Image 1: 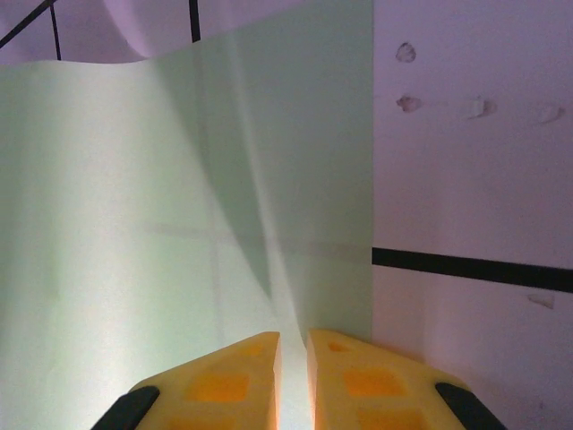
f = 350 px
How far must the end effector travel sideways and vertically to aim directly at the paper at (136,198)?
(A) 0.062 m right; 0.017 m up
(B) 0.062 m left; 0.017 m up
(B)
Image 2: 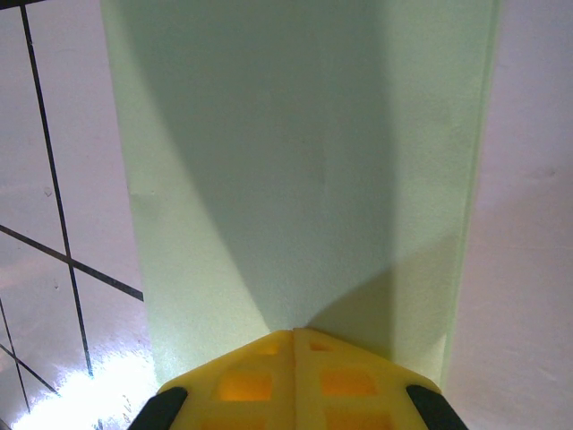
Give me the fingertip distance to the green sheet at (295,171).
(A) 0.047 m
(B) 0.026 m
(A)
